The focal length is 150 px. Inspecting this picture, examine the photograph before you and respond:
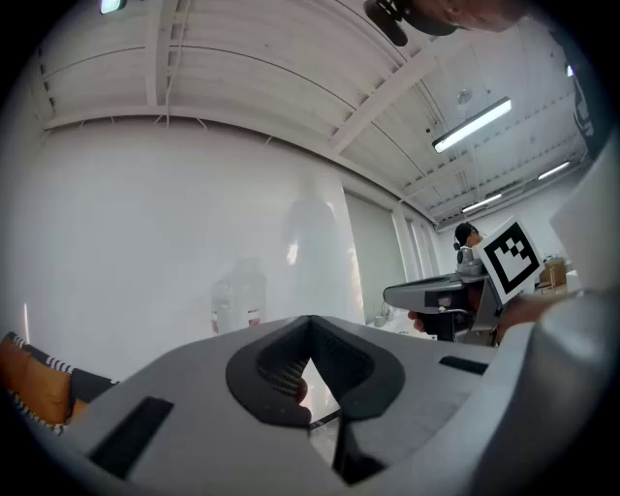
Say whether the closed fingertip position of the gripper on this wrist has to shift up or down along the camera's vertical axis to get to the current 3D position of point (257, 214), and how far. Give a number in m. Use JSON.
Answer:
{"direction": "up", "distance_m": 0.288}

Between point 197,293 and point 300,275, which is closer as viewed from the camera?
point 197,293

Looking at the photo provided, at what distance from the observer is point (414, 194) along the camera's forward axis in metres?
2.419

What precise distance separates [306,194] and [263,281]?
0.907 meters

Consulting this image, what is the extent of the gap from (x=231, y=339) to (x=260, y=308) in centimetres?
70.5

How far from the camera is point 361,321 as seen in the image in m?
1.253

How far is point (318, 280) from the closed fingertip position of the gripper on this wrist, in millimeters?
1065

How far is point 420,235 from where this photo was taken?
304.1 cm

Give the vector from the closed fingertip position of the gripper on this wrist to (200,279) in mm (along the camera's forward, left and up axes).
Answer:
(627, 650, -148)

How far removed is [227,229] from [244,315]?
58.9 centimetres

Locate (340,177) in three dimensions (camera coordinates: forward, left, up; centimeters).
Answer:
(183.4, -42.7, 91.3)

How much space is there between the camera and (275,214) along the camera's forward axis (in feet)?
3.722

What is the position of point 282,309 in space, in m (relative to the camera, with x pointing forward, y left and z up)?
(0.936, 0.179, -0.436)

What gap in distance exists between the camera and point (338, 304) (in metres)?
1.177

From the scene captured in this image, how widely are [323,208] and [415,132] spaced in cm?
168.2

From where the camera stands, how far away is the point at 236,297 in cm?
61.3

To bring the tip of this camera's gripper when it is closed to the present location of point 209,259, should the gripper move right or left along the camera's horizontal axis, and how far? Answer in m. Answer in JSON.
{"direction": "left", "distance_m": 0.618}

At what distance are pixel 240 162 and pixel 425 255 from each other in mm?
3888

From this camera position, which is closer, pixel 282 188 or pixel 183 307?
pixel 183 307

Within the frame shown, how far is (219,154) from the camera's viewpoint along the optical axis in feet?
3.348

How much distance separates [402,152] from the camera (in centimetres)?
172.0

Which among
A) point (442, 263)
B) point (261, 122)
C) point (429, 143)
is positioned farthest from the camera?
point (442, 263)

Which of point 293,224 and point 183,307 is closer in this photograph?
point 183,307

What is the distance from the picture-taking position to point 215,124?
1.072 meters

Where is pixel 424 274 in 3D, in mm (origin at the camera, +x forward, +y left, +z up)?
(2707, -2571, -646)

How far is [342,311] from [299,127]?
6.305 ft

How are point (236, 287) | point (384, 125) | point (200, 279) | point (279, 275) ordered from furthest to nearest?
point (384, 125), point (279, 275), point (200, 279), point (236, 287)
